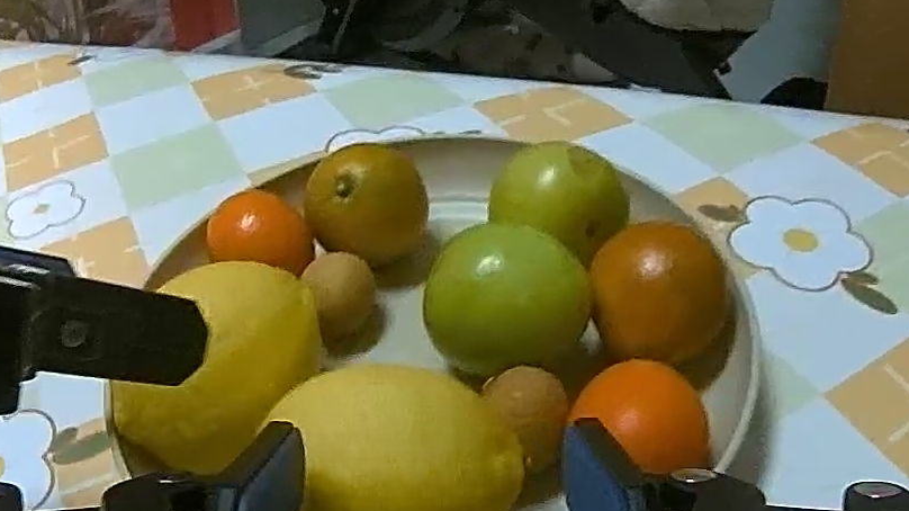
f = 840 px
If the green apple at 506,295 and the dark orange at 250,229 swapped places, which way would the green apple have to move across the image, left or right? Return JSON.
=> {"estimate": "left"}
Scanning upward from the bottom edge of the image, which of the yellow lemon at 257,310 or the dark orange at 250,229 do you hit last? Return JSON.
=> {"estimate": "the dark orange"}
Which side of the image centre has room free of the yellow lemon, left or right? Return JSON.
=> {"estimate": "right"}
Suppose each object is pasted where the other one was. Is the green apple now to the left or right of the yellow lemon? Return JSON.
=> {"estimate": "left"}
